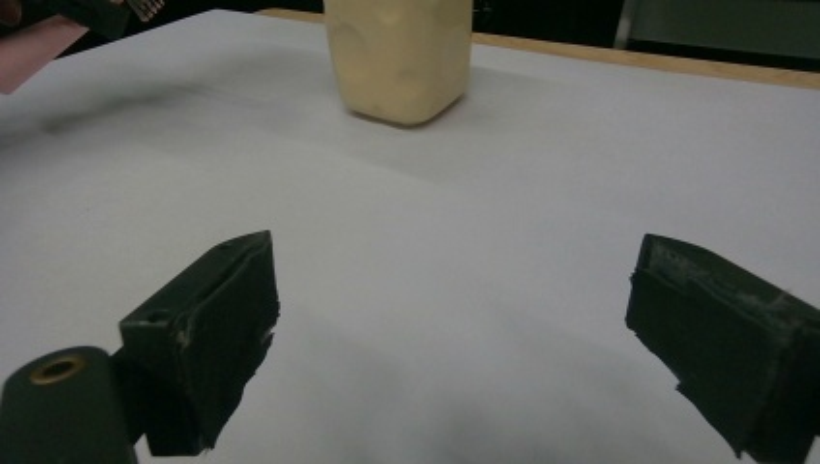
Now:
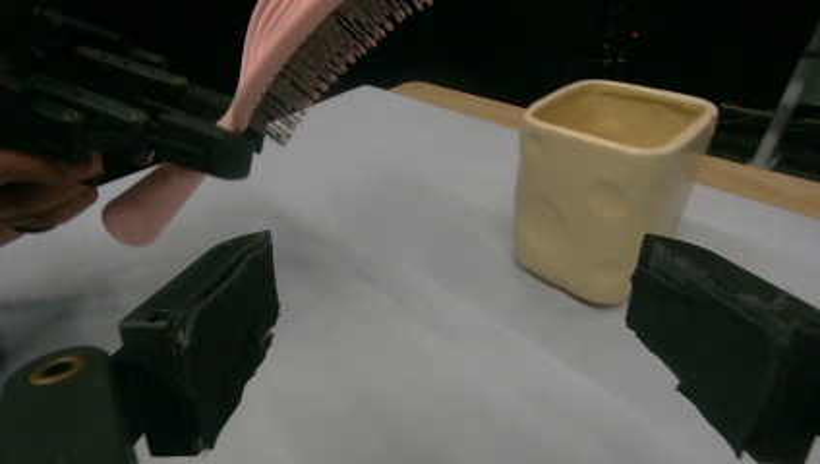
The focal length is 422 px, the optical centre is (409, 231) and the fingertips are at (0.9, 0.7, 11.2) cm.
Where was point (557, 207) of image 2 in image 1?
[356, 29]
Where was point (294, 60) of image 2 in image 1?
out of view
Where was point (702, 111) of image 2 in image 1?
out of view
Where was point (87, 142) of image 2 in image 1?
out of view
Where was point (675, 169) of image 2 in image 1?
out of view
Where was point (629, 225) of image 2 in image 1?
[407, 24]
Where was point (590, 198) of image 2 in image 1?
[377, 8]
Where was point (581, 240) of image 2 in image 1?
[379, 57]
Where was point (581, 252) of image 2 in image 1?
[382, 70]
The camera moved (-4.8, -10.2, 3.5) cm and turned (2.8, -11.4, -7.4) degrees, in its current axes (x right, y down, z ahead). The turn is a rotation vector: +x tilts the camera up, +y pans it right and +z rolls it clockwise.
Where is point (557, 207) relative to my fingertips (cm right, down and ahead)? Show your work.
Match in image 1: (356, 29)
Lens distortion: small
With the camera's turn undone = (356, 29) rotated by (-2.8, 11.4, 7.4) degrees = (465, 54)
Parallax in y = 54 - 207 = -153 px
Pixels from centre = 54 - 231 = -177 px
Depth = (focal length * move down - pixels from centre * move ahead) / parallax = (422 * (-10.2) - (-177) * 3.5) / (-153) = (-4304.4 - (-619.5)) / (-153) = -3684.9 / (-153) = 24.1 cm
Right of the camera = (x - centre x) * depth / focal length = (557 - 409) * 24.1 / 422 = 8.5 cm
Down from the camera = (y - centre y) * depth / focal length = (207 - 231) * 24.1 / 422 = -1.4 cm
Offset = (right, down, depth) - fingertips = (8.5, -1.4, 24.1) - (0.9, 0.7, 11.2) = (7.6, -2.1, 12.9) cm
Between the fingers? no
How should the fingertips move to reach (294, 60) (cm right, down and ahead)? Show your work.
Match in image 1: out of view, so can't triangulate
Estimated depth: about 18.1 cm
Right of the camera = (x - centre x) * depth / focal length = (294 - 409) * 18.1 / 422 = -4.9 cm
Down from the camera = (y - centre y) * depth / focal length = (60 - 231) * 18.1 / 422 = -7.3 cm
Offset = (right, down, depth) - fingertips = (-4.9, -7.3, 18.1) - (0.9, 0.7, 11.2) = (-5.8, -8.0, 6.9) cm
Between the fingers? no
